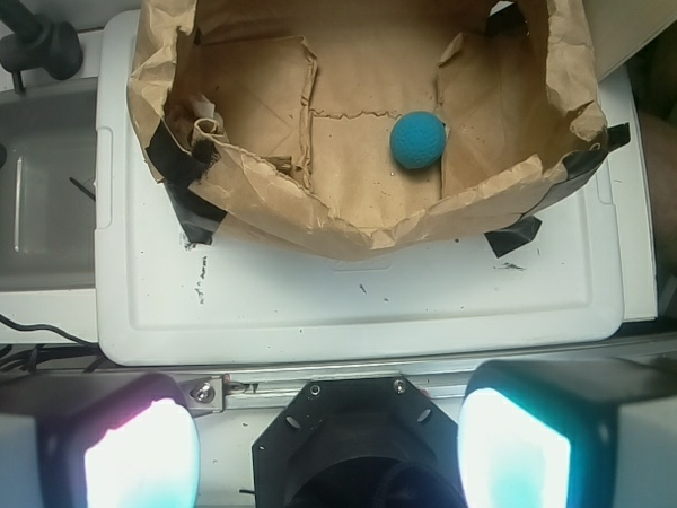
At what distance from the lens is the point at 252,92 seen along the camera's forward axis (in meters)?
0.293

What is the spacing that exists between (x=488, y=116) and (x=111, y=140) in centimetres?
30.4

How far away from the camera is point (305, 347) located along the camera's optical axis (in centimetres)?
28.1

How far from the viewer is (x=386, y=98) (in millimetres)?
301

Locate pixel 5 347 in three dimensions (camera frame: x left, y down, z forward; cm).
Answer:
(28.1, 7.8, 27.6)

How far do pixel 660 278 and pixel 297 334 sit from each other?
307 mm

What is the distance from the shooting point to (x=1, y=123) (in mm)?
303

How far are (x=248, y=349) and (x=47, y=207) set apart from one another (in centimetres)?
22.0

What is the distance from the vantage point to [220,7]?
266mm

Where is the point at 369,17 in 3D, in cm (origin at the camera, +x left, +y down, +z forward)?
(-2.5, -18.9, 29.6)

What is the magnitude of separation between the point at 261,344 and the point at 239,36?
0.807ft

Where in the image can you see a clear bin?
[27, 191]

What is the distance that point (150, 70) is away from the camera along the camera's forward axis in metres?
0.171

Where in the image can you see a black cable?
[22, 327]

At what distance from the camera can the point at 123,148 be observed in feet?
0.945

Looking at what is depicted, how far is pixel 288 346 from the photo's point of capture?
28.0 cm
